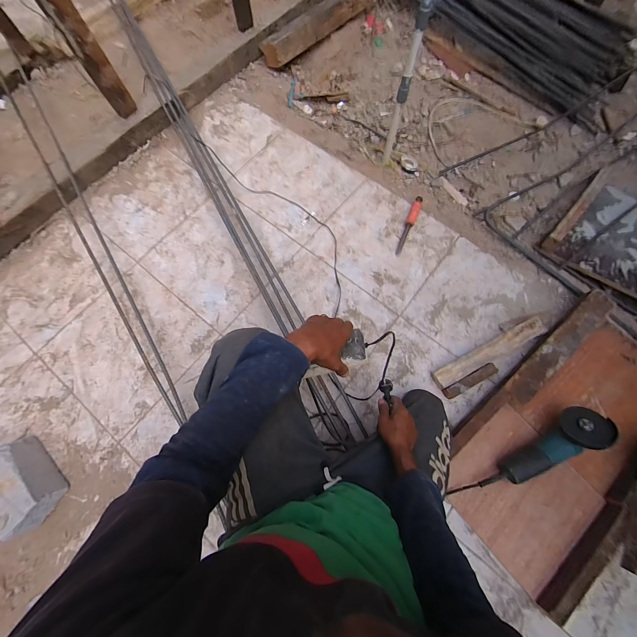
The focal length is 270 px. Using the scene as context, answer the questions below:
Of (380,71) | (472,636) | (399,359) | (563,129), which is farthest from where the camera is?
(380,71)

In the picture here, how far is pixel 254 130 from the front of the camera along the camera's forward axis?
1131 millimetres

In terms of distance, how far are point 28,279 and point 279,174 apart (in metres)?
0.942

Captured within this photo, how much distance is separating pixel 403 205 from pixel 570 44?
112.6 centimetres

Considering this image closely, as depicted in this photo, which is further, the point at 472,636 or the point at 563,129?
the point at 563,129

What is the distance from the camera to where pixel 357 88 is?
4.248 ft

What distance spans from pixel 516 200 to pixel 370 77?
902 mm

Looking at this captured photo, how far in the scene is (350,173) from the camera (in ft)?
3.409

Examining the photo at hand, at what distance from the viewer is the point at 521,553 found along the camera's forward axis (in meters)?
0.668

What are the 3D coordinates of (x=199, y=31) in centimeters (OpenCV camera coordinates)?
(-57.0, -137.5, 131.0)

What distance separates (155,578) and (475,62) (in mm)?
1999

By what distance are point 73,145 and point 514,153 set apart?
1767 millimetres

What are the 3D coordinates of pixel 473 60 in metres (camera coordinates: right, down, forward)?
(0.749, -1.241, 1.316)

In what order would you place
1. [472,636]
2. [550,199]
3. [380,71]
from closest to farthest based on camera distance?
[472,636], [550,199], [380,71]

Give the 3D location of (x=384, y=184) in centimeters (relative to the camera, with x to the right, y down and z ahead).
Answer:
(25.1, -51.1, 104.5)

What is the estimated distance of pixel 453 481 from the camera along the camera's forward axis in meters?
0.713

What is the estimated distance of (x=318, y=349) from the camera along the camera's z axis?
396 mm

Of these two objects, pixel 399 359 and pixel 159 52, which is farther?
pixel 159 52

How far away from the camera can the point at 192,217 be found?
38.89 inches

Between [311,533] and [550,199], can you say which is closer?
[311,533]

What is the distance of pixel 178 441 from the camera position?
1.134 feet

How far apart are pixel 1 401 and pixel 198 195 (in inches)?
34.91

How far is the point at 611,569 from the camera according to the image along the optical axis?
638mm
